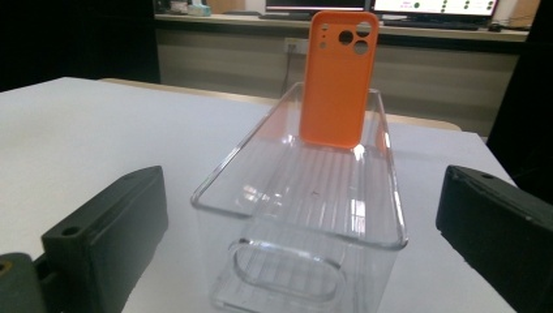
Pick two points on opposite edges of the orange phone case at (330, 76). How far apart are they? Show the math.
Real size: about 7.5 cm
Edges: (305, 73), (370, 82)
Size in pixels = sqrt((370 - 305)^2 + (82 - 73)^2) = 66 px
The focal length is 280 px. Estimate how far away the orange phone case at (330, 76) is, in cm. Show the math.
Distance from the camera = focal length * real size / size in pixels = 280 * 7.5 / 66 = 31.8 cm
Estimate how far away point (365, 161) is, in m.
0.31
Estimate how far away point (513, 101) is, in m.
1.03
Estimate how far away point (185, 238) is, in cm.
21.5
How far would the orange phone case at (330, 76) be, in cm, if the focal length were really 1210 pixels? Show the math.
Distance from the camera = focal length * real size / size in pixels = 1210 * 7.5 / 66 = 137.5 cm
